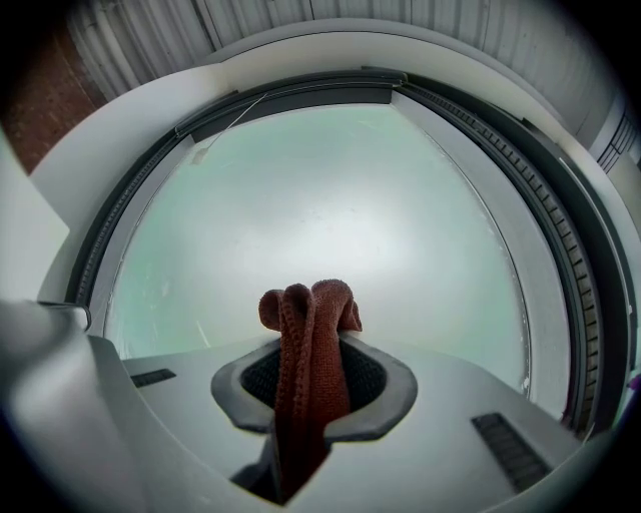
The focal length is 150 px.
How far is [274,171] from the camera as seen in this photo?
0.764 ft

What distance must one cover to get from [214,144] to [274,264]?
52.9cm

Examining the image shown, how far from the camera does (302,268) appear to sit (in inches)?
5.95

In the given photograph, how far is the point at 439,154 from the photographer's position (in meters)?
0.21

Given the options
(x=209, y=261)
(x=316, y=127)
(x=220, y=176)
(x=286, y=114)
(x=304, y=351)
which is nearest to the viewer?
(x=304, y=351)

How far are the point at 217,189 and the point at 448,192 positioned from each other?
1.259ft

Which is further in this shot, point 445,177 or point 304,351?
point 445,177

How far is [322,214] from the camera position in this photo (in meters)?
0.18

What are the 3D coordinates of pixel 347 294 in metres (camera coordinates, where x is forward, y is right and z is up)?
(0.095, 0.018, -0.027)

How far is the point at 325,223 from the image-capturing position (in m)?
0.17

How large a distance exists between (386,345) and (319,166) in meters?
0.25

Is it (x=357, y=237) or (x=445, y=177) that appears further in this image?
(x=445, y=177)

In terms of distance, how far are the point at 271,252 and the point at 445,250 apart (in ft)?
0.63

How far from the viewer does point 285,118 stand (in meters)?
0.36

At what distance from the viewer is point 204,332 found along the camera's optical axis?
0.434 ft

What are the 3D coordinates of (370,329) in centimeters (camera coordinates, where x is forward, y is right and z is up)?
(11.8, 4.3, -6.5)

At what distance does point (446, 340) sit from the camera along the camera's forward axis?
0.330ft

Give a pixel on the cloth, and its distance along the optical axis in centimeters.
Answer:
[306,337], 7.0 centimeters
